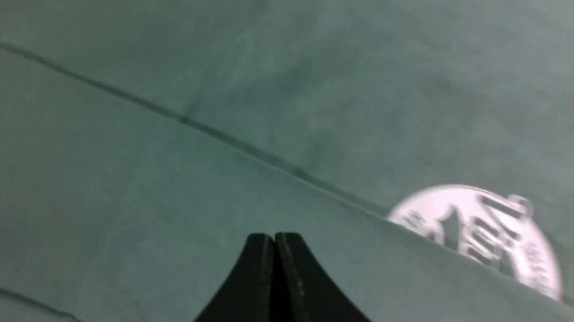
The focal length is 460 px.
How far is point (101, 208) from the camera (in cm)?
21.9
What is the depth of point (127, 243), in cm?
21.6
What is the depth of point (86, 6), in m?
0.241
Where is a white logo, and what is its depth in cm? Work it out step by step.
Pixel: (475, 221)
Edges: (473, 259), (502, 197)
Apparent size = sqrt((502 - 473)^2 + (259 - 197)^2) = 68 px
Real size ≈ 3.3 cm
Distance from the camera = focal length * real size / apparent size = 460 * 3.3 / 68 = 22.3 cm
